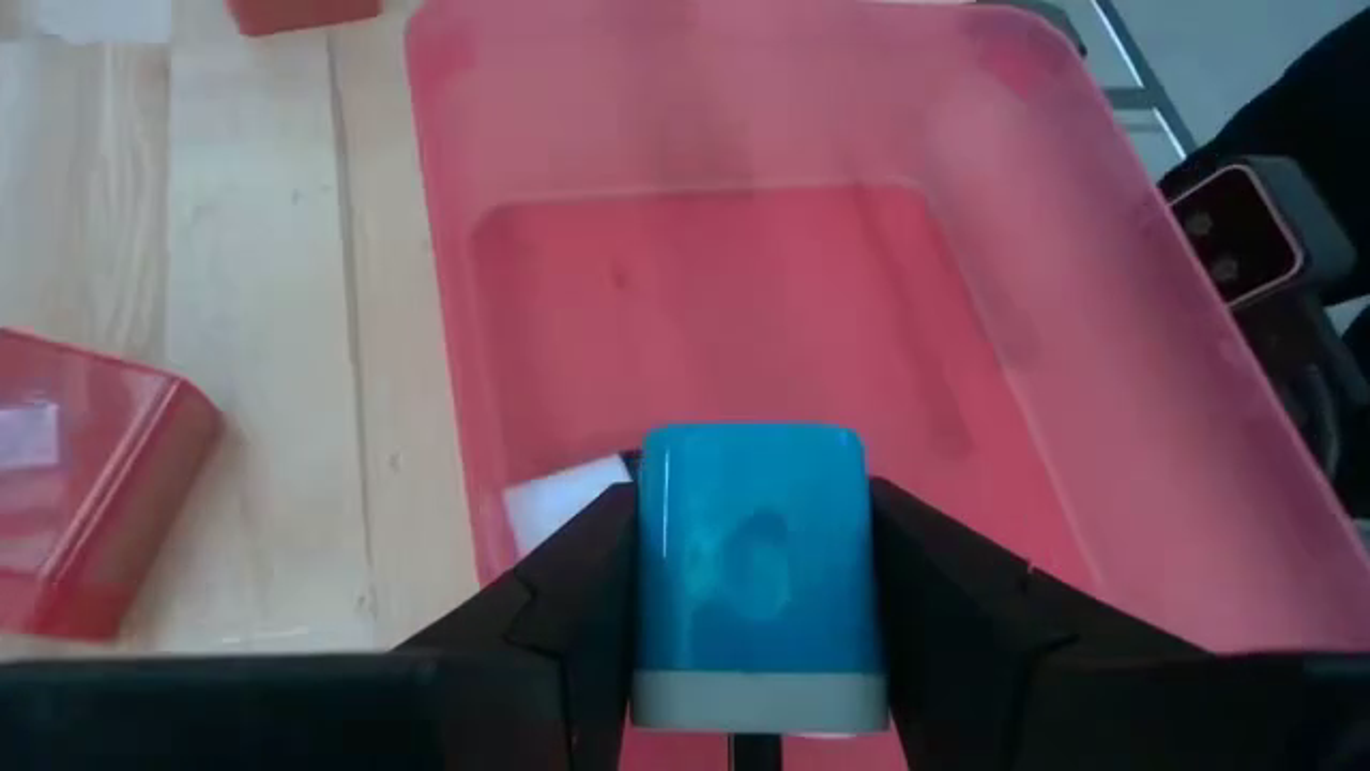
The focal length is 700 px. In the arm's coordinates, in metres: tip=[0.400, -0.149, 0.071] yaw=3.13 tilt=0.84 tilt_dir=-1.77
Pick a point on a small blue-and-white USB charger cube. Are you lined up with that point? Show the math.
Small blue-and-white USB charger cube: pixel (758, 635)
Spot straight below the gripper: (754, 513)
Gap right in the image ≈ -0.006 m
Gap up in the image ≈ -0.021 m
Image right, in the arm's axes = (cos(yaw), sin(yaw)) = (cos(3.13), sin(3.13)) = (-1.000, 0.012)
Image up, in the arm's axes = (-sin(yaw), cos(yaw)) = (-0.012, -1.000)
Move = gap right * image right + gap up * image up = -0.006 * (-1.000, 0.012) + (-0.021) * (-0.012, -1.000) = (0.006, 0.021) m
Goal = tip + move = (0.400, -0.149) + (0.006, 0.021) = (0.406, -0.128) m
Length of the move = sqrt(0.006^2 + 0.021^2) = 0.022 m
Lined up (within 0.02 m)? 0.022 >= 0.02, so no
